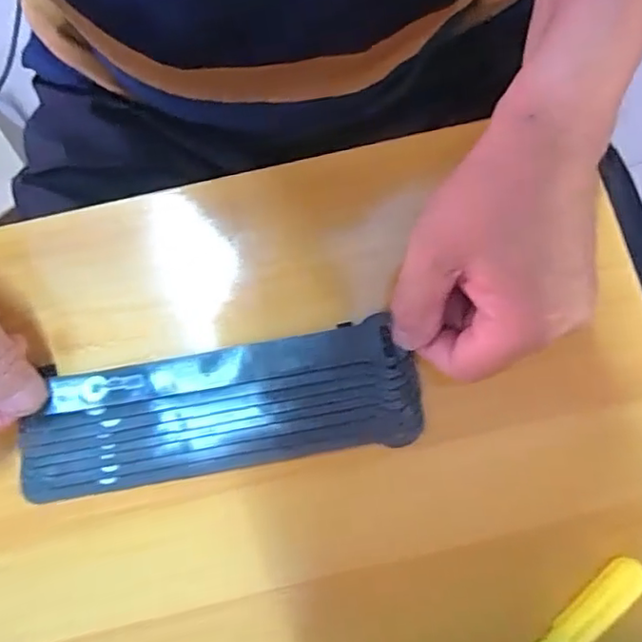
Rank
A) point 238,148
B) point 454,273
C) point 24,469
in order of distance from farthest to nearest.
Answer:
1. point 238,148
2. point 24,469
3. point 454,273

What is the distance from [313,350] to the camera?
0.32m

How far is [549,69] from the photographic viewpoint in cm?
25.3

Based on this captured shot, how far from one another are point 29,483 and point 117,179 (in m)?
0.20

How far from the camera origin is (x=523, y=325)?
25.7cm

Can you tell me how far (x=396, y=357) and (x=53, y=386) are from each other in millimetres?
174

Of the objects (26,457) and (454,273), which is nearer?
(454,273)

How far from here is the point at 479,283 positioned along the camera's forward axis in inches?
10.25

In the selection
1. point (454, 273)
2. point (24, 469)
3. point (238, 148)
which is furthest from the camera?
point (238, 148)

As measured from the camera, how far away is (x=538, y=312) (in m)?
0.25

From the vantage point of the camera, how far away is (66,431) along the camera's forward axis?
308mm

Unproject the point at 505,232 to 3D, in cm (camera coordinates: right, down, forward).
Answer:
(7.5, -3.8, 24.7)

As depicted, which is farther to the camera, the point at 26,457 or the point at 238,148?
the point at 238,148

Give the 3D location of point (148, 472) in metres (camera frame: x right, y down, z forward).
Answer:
(-0.087, 0.074, 0.313)

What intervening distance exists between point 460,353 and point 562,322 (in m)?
0.05

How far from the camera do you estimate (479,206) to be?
0.25 metres

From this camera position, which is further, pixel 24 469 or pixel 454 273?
pixel 24 469

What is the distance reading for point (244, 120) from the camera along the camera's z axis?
412mm

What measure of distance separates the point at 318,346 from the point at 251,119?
0.19 meters

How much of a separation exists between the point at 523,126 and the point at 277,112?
0.693ft

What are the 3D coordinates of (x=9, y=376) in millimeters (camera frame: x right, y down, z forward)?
(-146, 24, 284)

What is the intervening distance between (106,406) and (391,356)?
148 millimetres

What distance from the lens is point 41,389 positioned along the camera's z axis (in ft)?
0.99
